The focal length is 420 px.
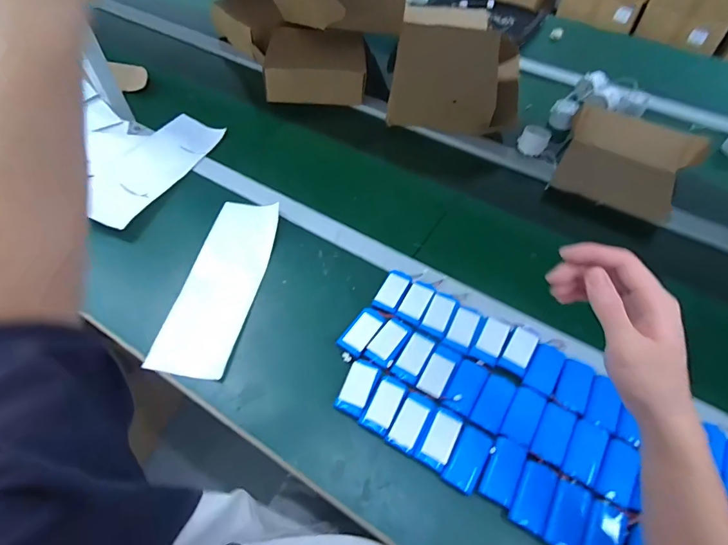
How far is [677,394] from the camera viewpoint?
0.306 meters

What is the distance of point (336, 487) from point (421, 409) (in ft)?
0.430

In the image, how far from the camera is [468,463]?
1.544ft

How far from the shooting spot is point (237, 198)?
72.6 cm

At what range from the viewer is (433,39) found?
0.732m

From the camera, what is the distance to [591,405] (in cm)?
49.9

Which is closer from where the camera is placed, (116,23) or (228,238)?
(228,238)

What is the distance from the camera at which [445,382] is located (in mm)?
514

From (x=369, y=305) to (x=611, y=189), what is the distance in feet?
1.828

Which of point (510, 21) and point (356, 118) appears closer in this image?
point (356, 118)

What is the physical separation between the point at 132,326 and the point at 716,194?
1.007m

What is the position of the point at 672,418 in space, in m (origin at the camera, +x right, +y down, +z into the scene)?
(0.227, 0.107, 0.306)

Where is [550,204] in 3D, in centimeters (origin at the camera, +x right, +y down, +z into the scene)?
(34.1, -12.5, 76.2)

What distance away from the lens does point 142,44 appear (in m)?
1.013

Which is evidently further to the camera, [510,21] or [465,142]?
[510,21]

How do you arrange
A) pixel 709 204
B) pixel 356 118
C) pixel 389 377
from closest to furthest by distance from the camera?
pixel 389 377, pixel 709 204, pixel 356 118

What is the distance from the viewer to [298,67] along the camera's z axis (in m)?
0.812

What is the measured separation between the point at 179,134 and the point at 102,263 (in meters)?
0.313

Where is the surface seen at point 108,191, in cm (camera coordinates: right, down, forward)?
(-41.8, -13.3, 68.0)

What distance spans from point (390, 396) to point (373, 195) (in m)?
0.379

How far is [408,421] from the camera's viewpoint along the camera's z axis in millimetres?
492

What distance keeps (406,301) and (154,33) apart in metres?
0.986

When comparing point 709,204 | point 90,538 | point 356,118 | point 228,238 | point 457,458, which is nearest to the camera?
point 90,538
